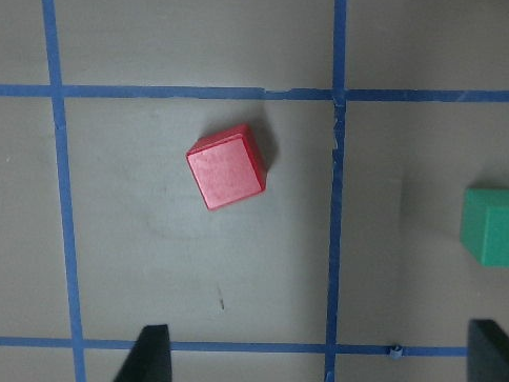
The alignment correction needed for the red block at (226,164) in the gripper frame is five centimetres to the left and three centimetres up.
